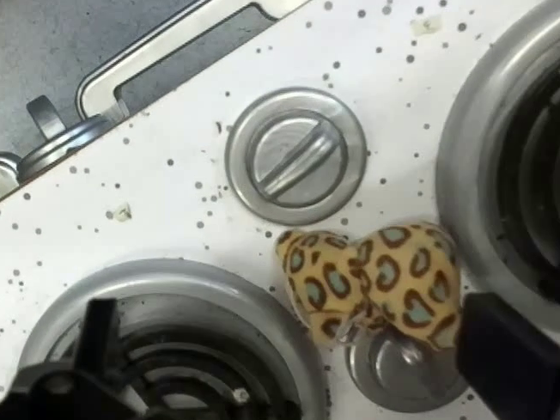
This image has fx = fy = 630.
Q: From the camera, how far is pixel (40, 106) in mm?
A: 282 millimeters
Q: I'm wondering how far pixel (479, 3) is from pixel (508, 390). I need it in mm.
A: 150 millimeters
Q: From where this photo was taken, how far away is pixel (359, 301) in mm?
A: 232 millimeters
